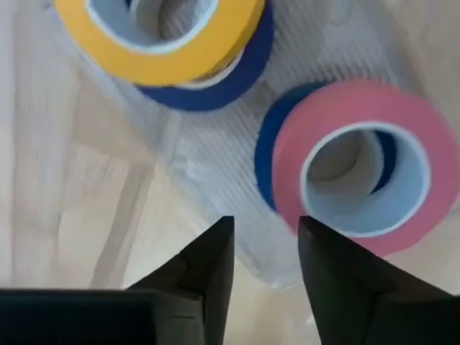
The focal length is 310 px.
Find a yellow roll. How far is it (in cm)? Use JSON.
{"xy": [113, 33], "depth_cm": 9.2}
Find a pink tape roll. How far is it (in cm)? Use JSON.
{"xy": [388, 218], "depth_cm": 11.8}
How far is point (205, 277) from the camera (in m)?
0.06
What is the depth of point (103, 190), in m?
0.18
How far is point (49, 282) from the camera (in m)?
0.21
